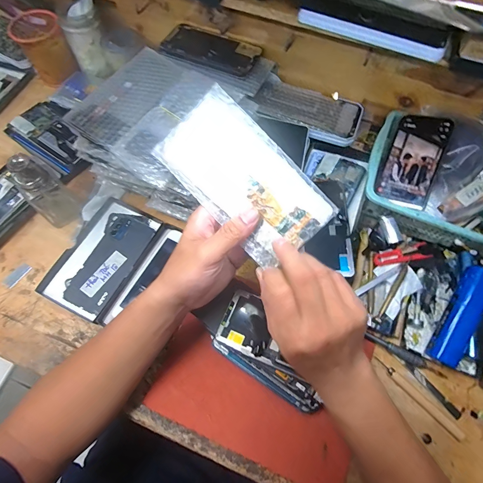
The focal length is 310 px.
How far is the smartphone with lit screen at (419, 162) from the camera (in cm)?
46.5
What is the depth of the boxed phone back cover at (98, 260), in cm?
47.4
